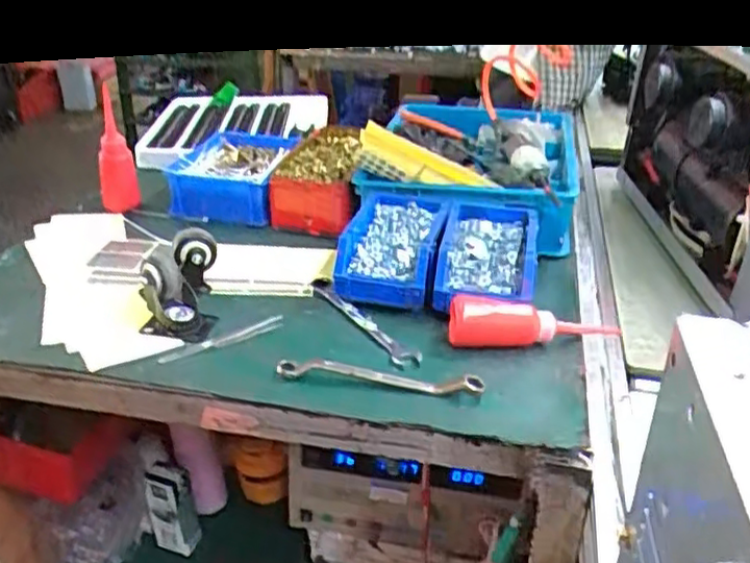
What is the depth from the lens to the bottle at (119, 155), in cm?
90.8
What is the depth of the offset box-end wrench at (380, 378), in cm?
62.1
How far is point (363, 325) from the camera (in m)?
0.688
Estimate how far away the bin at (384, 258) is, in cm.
77.2
